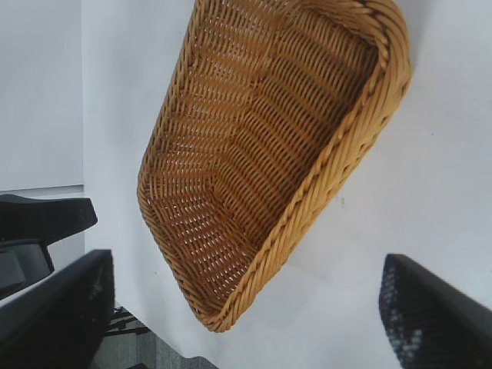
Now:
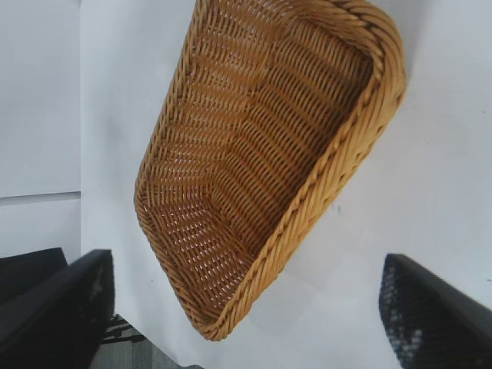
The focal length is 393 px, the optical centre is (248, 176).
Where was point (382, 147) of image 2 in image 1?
[386, 138]
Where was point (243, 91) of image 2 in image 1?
[246, 82]
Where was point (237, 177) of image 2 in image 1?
[240, 169]
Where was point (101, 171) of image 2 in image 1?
[104, 163]
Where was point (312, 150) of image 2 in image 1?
[316, 141]
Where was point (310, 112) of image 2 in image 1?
[314, 103]
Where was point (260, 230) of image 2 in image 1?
[264, 222]
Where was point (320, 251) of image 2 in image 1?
[323, 243]
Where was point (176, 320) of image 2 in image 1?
[179, 312]
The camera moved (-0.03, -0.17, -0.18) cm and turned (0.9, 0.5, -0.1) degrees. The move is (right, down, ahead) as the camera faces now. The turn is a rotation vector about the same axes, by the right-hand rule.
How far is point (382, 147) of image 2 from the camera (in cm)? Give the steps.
Match in image 1: (386, 138)
Lens distortion: small
Without the rotation = (386, 138) rotated by (-0.9, -0.5, 0.1) degrees = (382, 145)
Parallax in y = 145 − 147 = -2 px, too small to triangulate
Estimated depth ≈ 28.5 cm
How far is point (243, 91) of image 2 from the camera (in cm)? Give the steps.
Match in image 1: (246, 82)
Lens distortion: small
Without the rotation = (246, 82) rotated by (-0.9, -0.5, 0.1) degrees = (243, 88)
Parallax in y = 88 − 91 = -3 px, too small to triangulate
Estimated depth ≈ 36.5 cm
